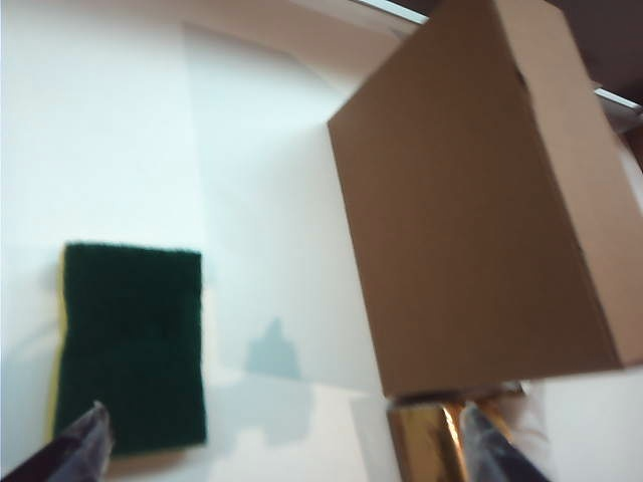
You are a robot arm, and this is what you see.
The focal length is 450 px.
How far back from the lens is the sponge?
1. 158 mm
2. 233 mm
2
The sponge — how long is it?
1. 103 mm
2. 24 mm
3. 12 mm
4. 50 mm
1
